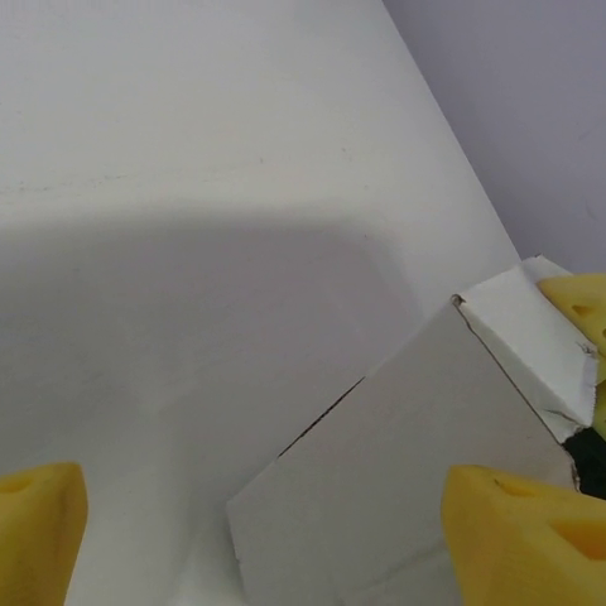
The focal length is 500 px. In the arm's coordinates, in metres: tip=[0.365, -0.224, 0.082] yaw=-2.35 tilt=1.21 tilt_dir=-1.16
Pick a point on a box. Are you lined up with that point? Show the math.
Box: pixel (336, 527)
Where the gripper would land if it went straight down: (92, 530)
Error right in the image ≈ 0.047 m
Error up in the image ≈ 0.001 m
Image right, in the arm's axes = (cos(yaw), sin(yaw)) = (cos(-2.35), sin(-2.35)) = (-0.703, -0.711)
Image up, in the arm's axes = (-sin(yaw), cos(yaw)) = (0.711, -0.703)
Move = error right × image right + error up × image up = 0.047 × (-0.703, -0.711) + 0.001 × (0.711, -0.703) = (-0.032, -0.034) m
Target = tip + move = (0.365, -0.224) + (-0.032, -0.034) = (0.333, -0.258) m
Distance to move = √((-0.032)² + (-0.034)²) = 0.047 m
Lined up (within 0.02 m)? 0.047 ≥ 0.02, so no
